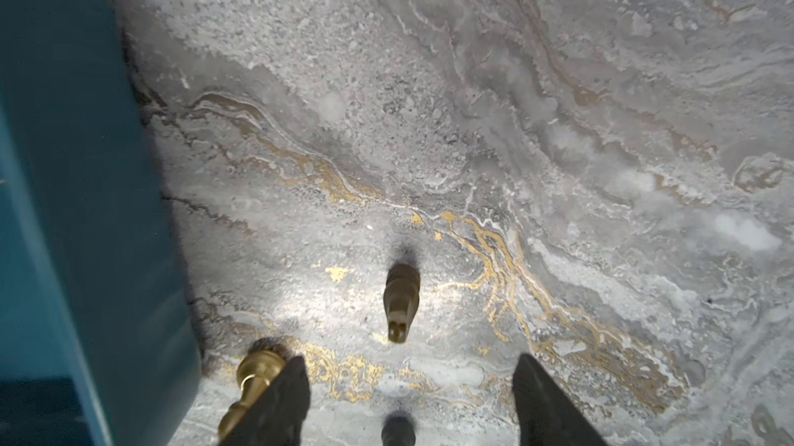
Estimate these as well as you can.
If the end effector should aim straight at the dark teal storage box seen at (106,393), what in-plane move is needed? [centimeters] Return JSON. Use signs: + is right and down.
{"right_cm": -10.1, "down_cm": 2.0}
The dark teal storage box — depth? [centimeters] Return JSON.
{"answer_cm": 11.2}
